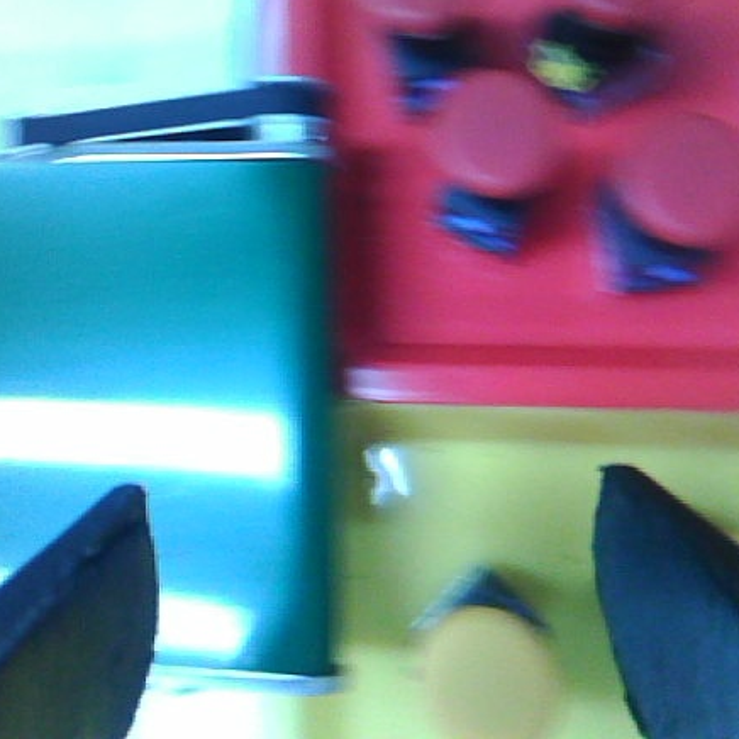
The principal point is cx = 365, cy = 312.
Using the camera axes x right, y down, z forward, what are the x, y, z coordinates of the red button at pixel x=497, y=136 in cm? -> [3.8, -5.1, 24.2]
